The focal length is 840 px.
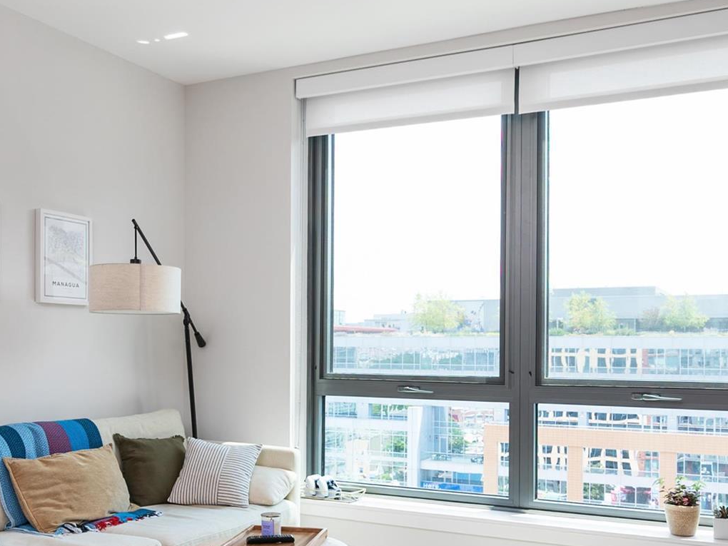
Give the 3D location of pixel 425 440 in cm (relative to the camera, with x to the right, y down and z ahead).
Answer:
(34, 94, 467)

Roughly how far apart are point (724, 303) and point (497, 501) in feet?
4.86

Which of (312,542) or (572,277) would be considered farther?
(572,277)

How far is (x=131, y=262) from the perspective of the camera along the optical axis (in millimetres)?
4010

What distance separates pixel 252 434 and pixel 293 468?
1.74 feet

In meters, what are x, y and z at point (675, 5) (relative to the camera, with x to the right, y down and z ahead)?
(1.41, -1.20, 4.11)

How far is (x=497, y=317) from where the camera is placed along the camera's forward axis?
179 inches

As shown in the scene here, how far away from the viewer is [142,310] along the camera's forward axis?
12.5 ft

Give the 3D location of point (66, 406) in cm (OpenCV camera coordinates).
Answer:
(-152, 68, 416)

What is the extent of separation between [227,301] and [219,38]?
4.82 ft

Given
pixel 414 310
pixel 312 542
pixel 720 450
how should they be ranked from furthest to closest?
pixel 414 310, pixel 720 450, pixel 312 542

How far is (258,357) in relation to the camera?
4887 mm

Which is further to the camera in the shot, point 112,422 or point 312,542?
point 112,422

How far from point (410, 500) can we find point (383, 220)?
5.26ft

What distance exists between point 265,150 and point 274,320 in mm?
988

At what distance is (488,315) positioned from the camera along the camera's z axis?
4.57 meters

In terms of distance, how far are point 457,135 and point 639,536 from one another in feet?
7.52

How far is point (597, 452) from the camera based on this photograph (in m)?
4.24

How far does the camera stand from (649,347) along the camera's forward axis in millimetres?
4171

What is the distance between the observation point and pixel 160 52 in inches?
184

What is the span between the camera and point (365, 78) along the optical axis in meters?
4.76

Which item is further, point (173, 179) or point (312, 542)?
point (173, 179)

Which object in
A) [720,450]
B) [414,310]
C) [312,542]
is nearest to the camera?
[312,542]
